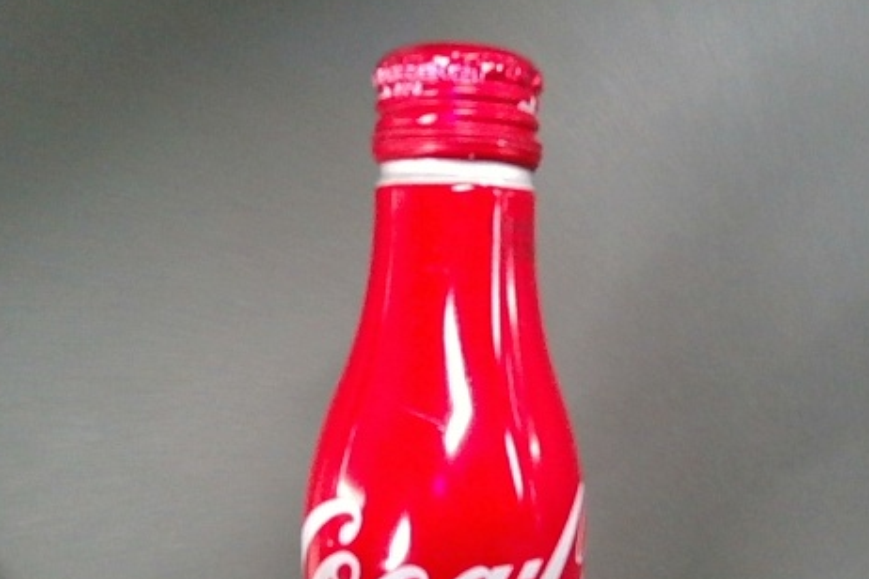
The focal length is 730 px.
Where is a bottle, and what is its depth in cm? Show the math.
Pixel: (444, 529)
Edges: (318, 445), (574, 445)
Span in pixels = 574 − 318 = 256 px
Physical span ≈ 4.2 cm
Depth = focal length × physical span ÷ span in pixels = 730 × 4.2 ÷ 256 = 12.0 cm
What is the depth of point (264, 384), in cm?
26.0
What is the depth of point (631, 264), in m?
0.256
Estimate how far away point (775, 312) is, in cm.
26.0
